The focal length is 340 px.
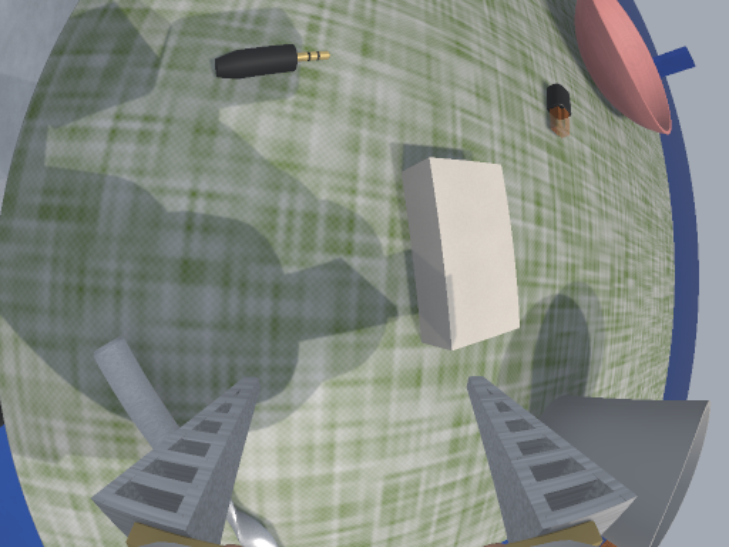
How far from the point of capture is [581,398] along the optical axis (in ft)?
0.51

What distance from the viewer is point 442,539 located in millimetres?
131

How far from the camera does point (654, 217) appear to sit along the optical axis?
0.824 ft

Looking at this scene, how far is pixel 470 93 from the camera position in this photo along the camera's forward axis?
0.14m

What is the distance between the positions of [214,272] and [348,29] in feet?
0.36

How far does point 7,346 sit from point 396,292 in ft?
0.46

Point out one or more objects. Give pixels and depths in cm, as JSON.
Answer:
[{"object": "bowl", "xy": [612, 66], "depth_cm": 16.3}, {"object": "cup", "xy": [637, 455], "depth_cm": 9.5}, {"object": "plug", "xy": [264, 61], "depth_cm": 9.3}, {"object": "block", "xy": [462, 251], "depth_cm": 11.2}]

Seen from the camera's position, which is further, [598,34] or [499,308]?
[598,34]

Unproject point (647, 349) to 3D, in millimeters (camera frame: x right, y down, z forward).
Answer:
(266, 72, 237)

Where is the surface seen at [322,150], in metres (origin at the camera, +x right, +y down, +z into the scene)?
(-0.014, -0.042, 0.111)

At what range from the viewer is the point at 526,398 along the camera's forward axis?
0.502ft

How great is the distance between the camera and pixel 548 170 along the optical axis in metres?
0.17

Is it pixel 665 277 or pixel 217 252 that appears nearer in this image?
pixel 217 252

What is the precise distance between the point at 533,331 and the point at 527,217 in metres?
0.06

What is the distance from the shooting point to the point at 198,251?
9.4 cm

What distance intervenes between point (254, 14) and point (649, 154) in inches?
15.34

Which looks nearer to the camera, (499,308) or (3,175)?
(499,308)

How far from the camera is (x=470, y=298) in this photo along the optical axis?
0.11m
